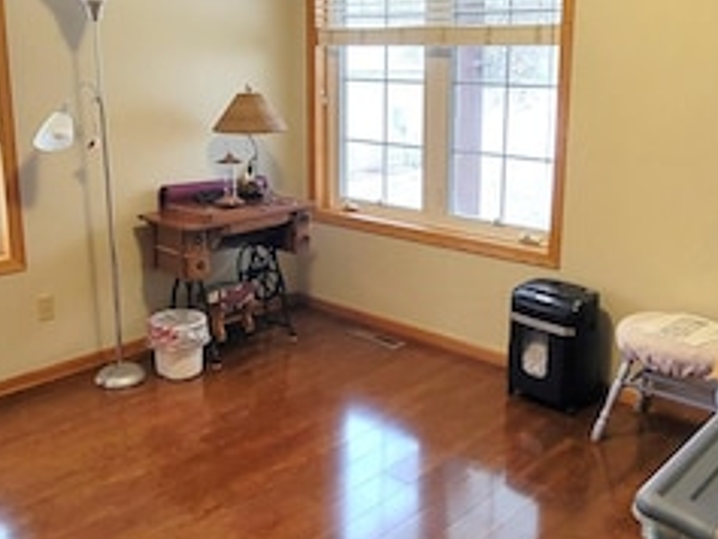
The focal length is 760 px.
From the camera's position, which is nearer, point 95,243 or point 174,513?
point 174,513

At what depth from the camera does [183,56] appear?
369 cm

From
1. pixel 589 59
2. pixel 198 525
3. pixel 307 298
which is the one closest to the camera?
pixel 198 525

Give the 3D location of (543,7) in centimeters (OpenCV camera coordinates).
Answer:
(80, -114, 317)

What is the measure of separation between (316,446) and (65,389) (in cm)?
124

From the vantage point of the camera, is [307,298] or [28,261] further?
[307,298]

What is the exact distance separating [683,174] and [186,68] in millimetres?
2366

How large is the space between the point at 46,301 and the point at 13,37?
1152mm

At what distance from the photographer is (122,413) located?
10.5 ft

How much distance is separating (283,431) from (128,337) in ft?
3.79

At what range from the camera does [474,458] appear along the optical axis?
2.87 m

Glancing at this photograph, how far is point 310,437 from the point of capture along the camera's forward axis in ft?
9.91

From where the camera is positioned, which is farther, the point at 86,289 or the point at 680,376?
the point at 86,289

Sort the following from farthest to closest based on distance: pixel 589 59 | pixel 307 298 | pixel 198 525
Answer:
pixel 307 298 > pixel 589 59 > pixel 198 525

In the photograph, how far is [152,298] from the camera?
3.87 meters

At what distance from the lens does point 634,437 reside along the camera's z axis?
301 centimetres

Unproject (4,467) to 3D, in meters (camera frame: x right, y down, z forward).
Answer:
(-1.27, 0.70, 2.81)

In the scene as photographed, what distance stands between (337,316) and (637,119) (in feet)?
6.60

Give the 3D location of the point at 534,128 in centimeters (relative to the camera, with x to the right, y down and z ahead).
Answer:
(80, -65, 336)

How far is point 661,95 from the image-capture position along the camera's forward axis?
2885 millimetres

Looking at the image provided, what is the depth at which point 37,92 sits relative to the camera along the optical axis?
3200 millimetres

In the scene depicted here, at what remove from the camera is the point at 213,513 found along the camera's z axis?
2.54 meters

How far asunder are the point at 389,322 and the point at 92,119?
1.81m
